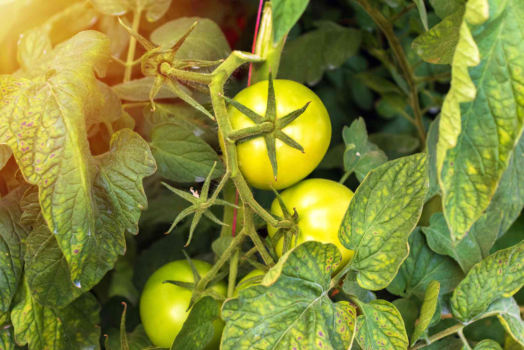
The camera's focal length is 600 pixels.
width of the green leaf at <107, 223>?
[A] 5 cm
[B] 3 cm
A
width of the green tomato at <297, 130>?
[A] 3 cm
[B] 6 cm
B
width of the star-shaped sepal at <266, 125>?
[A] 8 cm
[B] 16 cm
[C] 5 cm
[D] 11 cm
C
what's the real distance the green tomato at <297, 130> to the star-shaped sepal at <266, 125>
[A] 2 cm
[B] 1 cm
A
